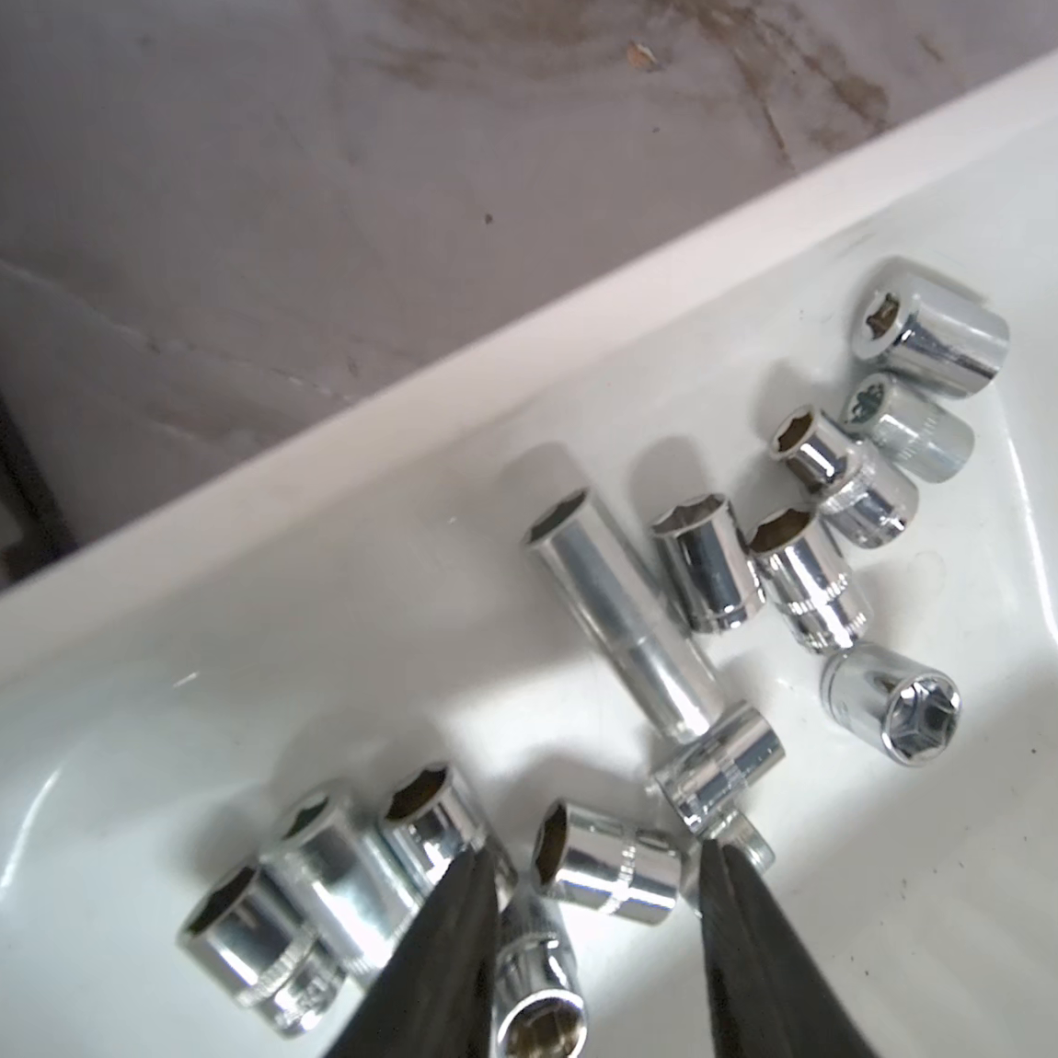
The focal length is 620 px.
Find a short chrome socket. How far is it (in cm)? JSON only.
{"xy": [247, 933], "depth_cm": 10.1}
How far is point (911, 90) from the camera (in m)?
0.128
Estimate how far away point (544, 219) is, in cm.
11.1
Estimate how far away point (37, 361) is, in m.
0.093
